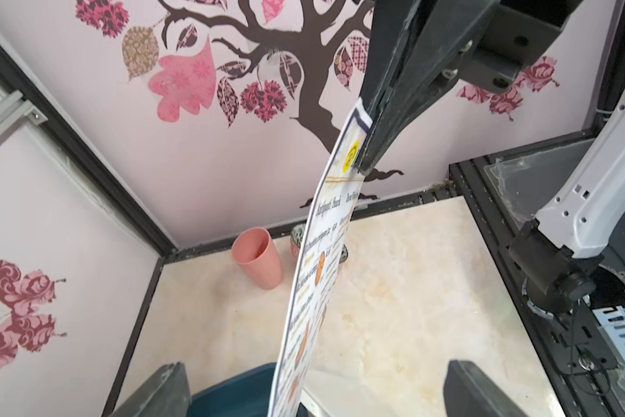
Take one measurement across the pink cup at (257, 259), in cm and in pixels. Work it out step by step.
Real span ≈ 11.5 cm
Opposite edges: (244, 232), (272, 288)
Apparent span = √((272 - 244)² + (288 - 232)²) = 63 px
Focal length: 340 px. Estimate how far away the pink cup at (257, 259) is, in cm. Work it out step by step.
Distance = focal length · real span / apparent span = 340 · 11.5 / 63 = 62.1 cm
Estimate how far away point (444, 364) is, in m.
0.499
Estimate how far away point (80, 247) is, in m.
0.655
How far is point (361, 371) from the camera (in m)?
0.526
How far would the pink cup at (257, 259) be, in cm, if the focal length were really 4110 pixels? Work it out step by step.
Distance = focal length · real span / apparent span = 4110 · 11.5 / 63 = 750.2 cm
